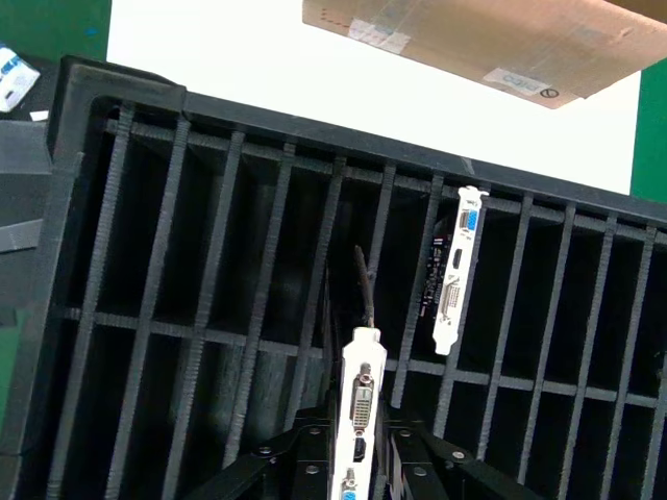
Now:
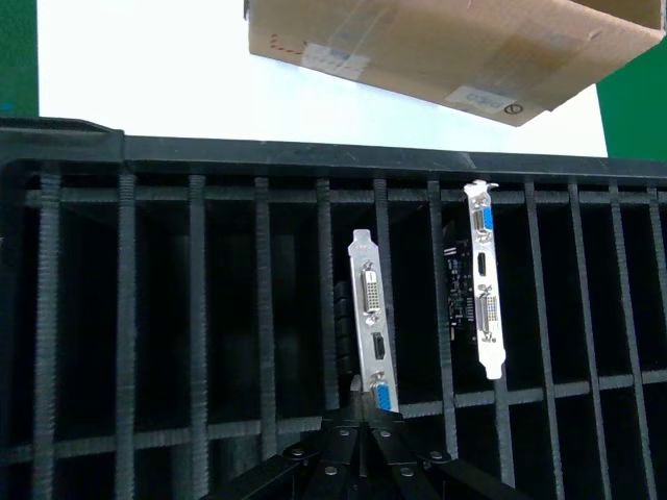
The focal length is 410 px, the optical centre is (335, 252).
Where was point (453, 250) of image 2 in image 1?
[441, 241]
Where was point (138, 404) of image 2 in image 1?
[159, 300]
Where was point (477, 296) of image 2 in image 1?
[446, 284]
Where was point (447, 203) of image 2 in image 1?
[446, 198]
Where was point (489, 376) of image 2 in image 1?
[437, 351]
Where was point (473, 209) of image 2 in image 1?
[462, 210]
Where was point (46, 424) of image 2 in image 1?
[93, 297]
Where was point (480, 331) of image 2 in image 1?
[440, 313]
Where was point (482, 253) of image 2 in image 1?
[459, 249]
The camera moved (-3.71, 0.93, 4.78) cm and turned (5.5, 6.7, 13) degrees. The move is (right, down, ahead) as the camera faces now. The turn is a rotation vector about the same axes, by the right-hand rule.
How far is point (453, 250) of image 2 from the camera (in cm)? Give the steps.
Same point in image 1: (441, 241)
Lens distortion: small
Without the rotation = (441, 241) rotated by (-5.5, -6.7, -13) degrees = (391, 262)
Disparity in x = 391 − 453 = -62 px
Pixels from centre = 391 − 335 = 56 px
Depth = (focal length × move right − pixels from centre × move ahead) ÷ disparity = (410 × (-3.71) − 56 × 4.78) ÷ (-62) = (-1521.1 − 267.68) ÷ (-62) = -1788.78 ÷ (-62) = 28.9 cm
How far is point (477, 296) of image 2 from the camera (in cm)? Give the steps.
Same point in image 1: (446, 284)
Lens distortion: small
Without the rotation = (446, 284) rotated by (-5.5, -6.7, -13) degrees = (406, 302)
Disparity in x = 406 − 477 = -71 px
Pixels from centre = 406 − 335 = 71 px
Depth = (focal length × move right − pixels from centre × move ahead) ÷ disparity = (410 × (-3.71) − 71 × 4.78) ÷ (-71) = (-1521.1 − 339.38) ÷ (-71) = -1860.48 ÷ (-71) = 26.2 cm
